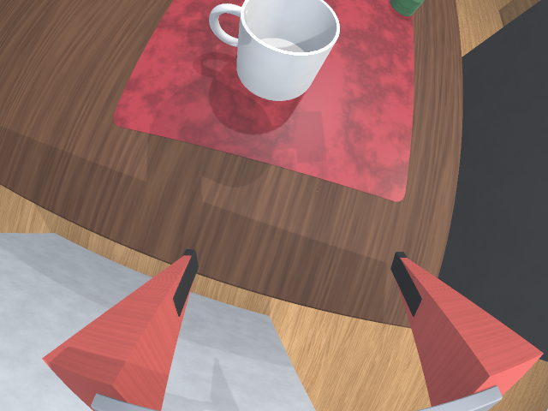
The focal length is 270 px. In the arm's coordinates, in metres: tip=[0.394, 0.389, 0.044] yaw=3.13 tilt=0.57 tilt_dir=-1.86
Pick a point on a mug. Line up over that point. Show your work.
Mug: at (282, 32)
Where the gripper would land: (265, 246)
Offset right in the image: about 0.010 m
Offset up in the image: about 0.244 m
Image right, in the arm's axes = (cos(yaw), sin(yaw)) = (cos(3.13), sin(3.13)) = (-1.000, 0.012)
Image up, in the arm's axes = (-sin(yaw), cos(yaw)) = (-0.012, -1.000)
Move = offset right * image right + offset up * image up = 0.010 * (-1.000, 0.012) + 0.244 * (-0.012, -1.000) = (-0.013, -0.244) m
Target = tip + move = (0.394, 0.389) + (-0.013, -0.244) = (0.381, 0.145) m
Distance to move = sqrt((-0.013)^2 + (-0.244)^2) = 0.244 m
Already lined up (within 0.02 m)? 0.244 >= 0.02, so no
